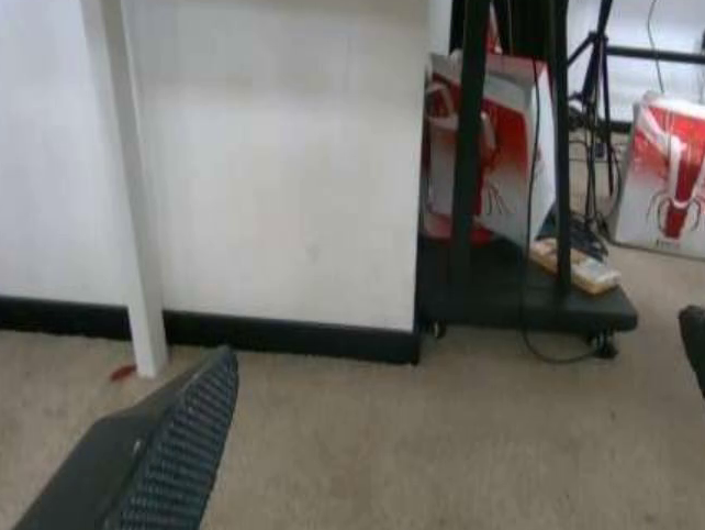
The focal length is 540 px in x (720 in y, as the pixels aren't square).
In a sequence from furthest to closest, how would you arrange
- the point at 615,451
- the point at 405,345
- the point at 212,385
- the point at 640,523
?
the point at 405,345
the point at 615,451
the point at 640,523
the point at 212,385

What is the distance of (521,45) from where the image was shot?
8.375ft

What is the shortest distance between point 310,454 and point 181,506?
2.232ft

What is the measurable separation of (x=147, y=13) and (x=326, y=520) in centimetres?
59.9

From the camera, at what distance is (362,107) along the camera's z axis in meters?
0.823

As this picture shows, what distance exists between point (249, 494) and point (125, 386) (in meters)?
0.303

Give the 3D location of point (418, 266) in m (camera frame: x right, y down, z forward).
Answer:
(0.135, 0.004, 1.053)

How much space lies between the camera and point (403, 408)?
2.736ft

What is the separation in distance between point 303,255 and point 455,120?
34.3 cm

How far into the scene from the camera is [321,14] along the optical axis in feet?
2.604

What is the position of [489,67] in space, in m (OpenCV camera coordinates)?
(0.263, -0.280, 1.007)

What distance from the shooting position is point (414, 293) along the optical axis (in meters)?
0.900

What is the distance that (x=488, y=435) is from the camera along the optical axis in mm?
781

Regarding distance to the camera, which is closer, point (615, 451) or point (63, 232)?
point (615, 451)

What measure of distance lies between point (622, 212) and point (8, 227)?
4.533 feet

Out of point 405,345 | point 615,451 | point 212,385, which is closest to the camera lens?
point 212,385

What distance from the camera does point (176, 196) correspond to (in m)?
0.902

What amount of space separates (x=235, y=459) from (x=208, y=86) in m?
0.417

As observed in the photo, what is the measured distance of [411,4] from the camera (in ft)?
2.541

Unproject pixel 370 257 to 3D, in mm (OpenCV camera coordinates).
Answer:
(34, -7, 890)

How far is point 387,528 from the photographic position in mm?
647

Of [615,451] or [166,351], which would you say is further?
[166,351]

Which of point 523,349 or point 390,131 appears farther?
point 523,349
